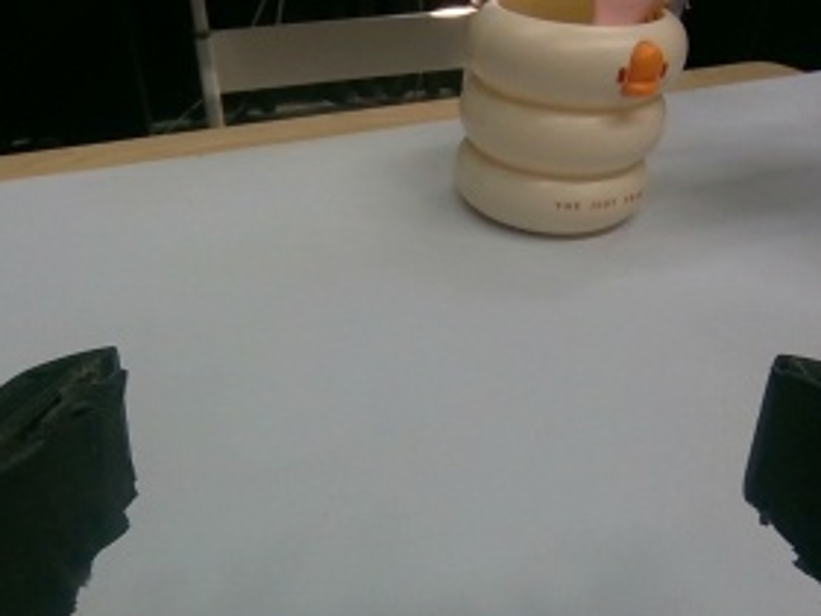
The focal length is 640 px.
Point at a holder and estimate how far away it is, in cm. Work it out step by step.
Location: (567, 124)
Edges: (460, 106), (665, 123)
Size in pixels = sqrt((665 - 460)**2 + (123 - 106)**2) = 206 px
Real size ~ 9.8 cm
Depth = focal length * real size / size in pixels = 640 * 9.8 / 206 = 30.4 cm
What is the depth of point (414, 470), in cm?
21.0
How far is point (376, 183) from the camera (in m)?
0.38
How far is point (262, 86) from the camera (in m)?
1.68
